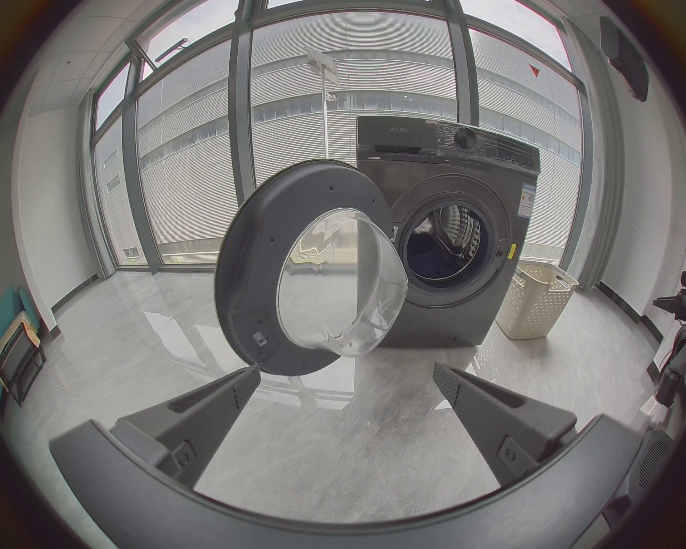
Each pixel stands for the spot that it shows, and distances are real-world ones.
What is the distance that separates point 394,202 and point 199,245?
1832mm

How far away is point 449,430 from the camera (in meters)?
0.436

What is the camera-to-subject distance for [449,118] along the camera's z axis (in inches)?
33.59

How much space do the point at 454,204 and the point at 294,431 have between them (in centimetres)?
84.4

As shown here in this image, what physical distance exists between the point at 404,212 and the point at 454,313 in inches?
17.14

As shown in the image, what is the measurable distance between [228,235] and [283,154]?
1.203 meters

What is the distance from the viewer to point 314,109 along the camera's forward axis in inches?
36.94

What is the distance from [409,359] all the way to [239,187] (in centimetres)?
140.0

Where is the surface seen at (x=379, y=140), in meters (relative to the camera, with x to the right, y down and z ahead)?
(0.091, -0.340, 0.405)

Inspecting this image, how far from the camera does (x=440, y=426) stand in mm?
453

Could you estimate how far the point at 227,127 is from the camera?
981 millimetres

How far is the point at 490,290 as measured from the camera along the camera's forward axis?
0.573 meters

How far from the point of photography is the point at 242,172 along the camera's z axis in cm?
103.8

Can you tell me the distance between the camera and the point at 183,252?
5.165ft

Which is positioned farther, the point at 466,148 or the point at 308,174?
the point at 466,148

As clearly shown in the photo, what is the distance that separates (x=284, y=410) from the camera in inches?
21.05

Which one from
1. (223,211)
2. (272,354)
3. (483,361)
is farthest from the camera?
(223,211)

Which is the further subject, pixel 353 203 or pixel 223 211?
pixel 223 211

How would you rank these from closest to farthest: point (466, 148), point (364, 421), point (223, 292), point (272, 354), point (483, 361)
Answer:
1. point (223, 292)
2. point (272, 354)
3. point (466, 148)
4. point (364, 421)
5. point (483, 361)

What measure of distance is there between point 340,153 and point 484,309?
1.177 meters

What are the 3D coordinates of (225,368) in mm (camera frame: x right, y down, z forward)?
(-505, 407, 666)

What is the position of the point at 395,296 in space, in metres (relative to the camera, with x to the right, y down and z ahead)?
(0.116, 0.048, 0.402)

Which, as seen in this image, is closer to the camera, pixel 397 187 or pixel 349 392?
pixel 397 187
